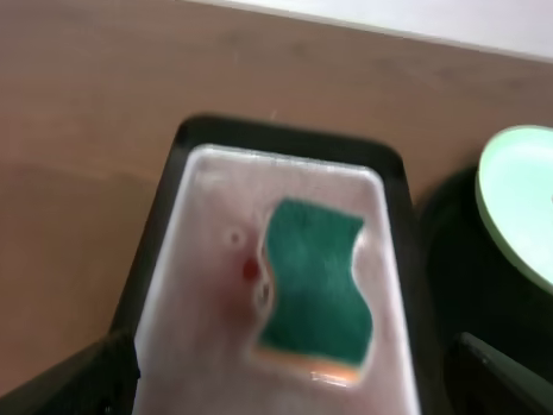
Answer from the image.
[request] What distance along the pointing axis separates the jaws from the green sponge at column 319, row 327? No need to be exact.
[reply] 12 centimetres
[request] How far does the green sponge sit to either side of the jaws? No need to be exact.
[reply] 2 centimetres right
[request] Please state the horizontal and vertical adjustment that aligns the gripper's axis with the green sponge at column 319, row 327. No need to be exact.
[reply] 2 centimetres right; 10 centimetres down
